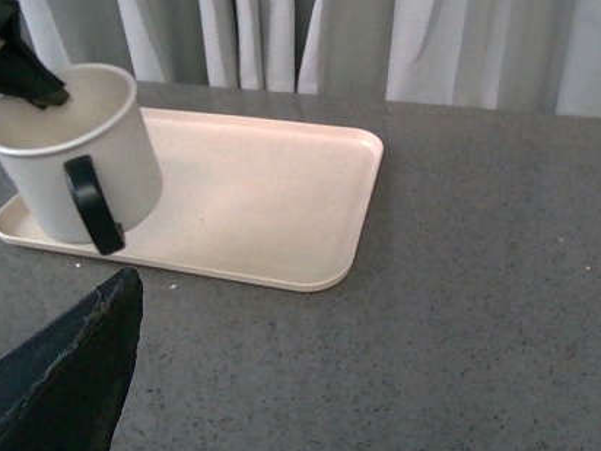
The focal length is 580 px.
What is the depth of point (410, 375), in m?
0.37
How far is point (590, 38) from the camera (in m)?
0.59
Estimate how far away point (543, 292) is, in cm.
42.6
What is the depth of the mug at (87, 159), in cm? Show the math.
True size ≈ 8.9 cm
Edge pixels: (19, 192), (146, 133)
Size in pixels = √((146 - 19)² + (192 - 133)²) = 140 px
Depth = focal length × true size / size in pixels = 580 × 8.9 / 140 = 36.9 cm
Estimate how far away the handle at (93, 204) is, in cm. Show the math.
True size ≈ 6.4 cm
Edge pixels: (73, 160), (114, 251)
Size in pixels = √((114 - 73)² + (251 - 160)²) = 100 px
Depth = focal length × true size / size in pixels = 580 × 6.4 / 100 = 37.1 cm
